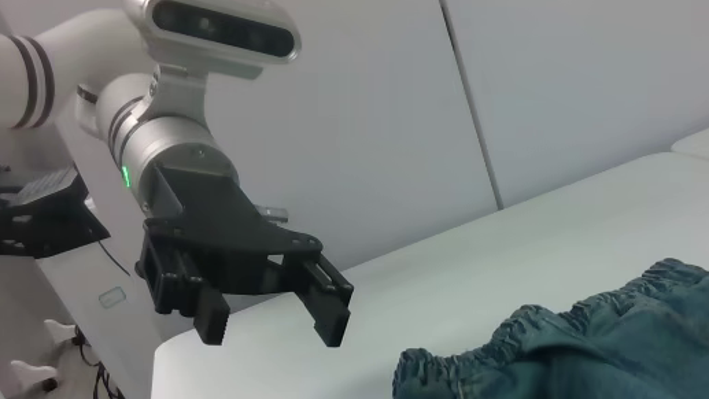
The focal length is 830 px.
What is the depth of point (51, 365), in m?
2.98
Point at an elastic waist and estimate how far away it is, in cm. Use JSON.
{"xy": [512, 339], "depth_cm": 58.0}
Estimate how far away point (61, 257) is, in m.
1.53
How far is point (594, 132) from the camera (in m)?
0.91
